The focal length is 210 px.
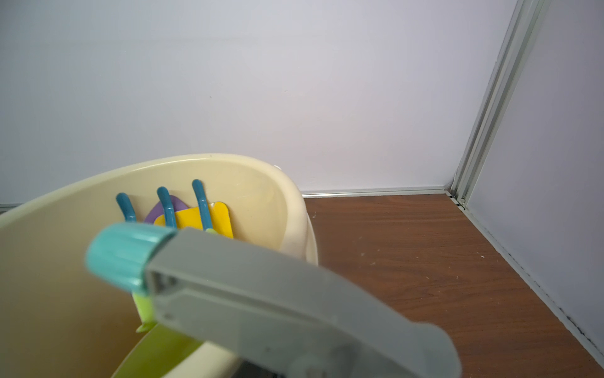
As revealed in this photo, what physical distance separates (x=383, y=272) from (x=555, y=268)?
25.4 cm

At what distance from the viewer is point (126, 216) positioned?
0.194m

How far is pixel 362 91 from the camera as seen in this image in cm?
41.4

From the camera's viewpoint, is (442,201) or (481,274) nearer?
(481,274)

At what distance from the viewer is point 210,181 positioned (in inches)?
8.45

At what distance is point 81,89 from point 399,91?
60.3cm

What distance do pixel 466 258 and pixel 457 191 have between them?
21.5cm

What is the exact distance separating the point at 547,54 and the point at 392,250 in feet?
1.241

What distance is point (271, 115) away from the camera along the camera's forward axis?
429 millimetres

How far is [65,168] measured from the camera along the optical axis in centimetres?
46.2

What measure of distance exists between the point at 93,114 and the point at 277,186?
1.612ft

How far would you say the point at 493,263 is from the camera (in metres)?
0.338

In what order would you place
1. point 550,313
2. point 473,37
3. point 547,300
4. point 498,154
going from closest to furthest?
point 550,313, point 547,300, point 473,37, point 498,154

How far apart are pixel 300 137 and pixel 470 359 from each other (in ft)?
1.339

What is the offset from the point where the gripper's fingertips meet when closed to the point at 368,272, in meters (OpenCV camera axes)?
(0.089, 0.070, 0.235)

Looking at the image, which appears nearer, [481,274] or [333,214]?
[481,274]

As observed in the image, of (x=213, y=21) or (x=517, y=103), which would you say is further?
(x=517, y=103)

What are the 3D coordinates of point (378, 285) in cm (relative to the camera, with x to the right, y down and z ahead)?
(9.9, 13.2, 31.1)

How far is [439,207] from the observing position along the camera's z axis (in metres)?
0.456

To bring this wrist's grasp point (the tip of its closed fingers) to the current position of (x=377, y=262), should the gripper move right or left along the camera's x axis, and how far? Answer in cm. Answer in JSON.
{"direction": "right", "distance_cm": 10.7}

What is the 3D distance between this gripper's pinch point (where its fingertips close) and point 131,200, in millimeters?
202

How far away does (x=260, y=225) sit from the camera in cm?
20.1

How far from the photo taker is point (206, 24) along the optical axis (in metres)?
0.353

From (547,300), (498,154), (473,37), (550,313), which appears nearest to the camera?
(550,313)

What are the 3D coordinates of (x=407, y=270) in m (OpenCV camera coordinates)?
(0.151, 0.118, 0.333)

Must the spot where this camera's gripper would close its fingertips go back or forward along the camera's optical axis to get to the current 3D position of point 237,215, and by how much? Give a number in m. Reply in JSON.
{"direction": "forward", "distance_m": 0.119}

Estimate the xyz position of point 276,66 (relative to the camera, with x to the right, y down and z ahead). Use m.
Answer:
(-0.064, -0.211, 0.388)
